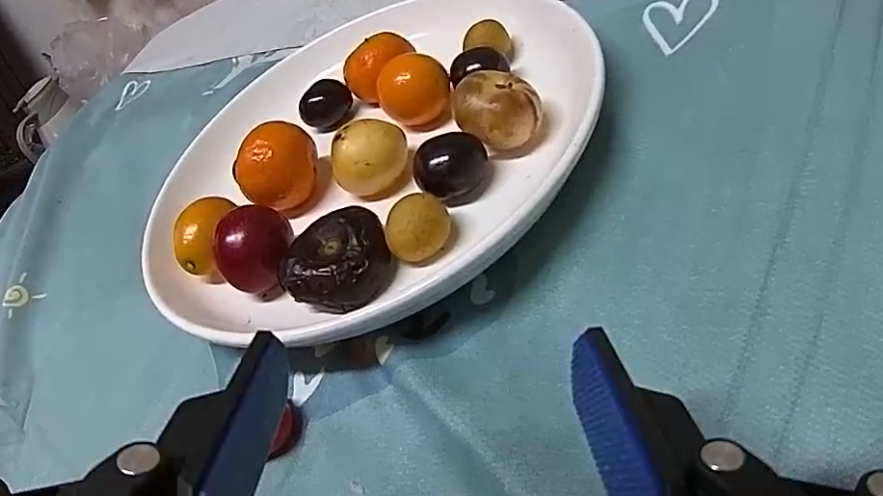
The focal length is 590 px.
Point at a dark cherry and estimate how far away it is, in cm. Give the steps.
Location: (454, 160)
Edge pixels: (419, 147), (481, 181)
Size in pixels = √((481 - 419)² + (181 - 147)²) = 71 px
Real size ≈ 3.1 cm
Distance = focal length × real size / size in pixels = 590 × 3.1 / 71 = 25.8 cm
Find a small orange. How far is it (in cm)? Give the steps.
Location: (278, 156)
Edge pixels: (237, 154), (316, 175)
Size in pixels = √((316 - 237)² + (175 - 154)²) = 82 px
Real size ≈ 4.2 cm
Distance = focal length × real size / size in pixels = 590 × 4.2 / 82 = 30.2 cm
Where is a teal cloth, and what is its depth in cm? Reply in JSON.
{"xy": [877, 221], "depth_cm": 14.7}
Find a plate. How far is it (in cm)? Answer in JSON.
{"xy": [556, 51], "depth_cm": 29.3}
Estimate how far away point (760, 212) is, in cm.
17.7
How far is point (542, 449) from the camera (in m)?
0.163
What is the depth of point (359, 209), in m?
0.250
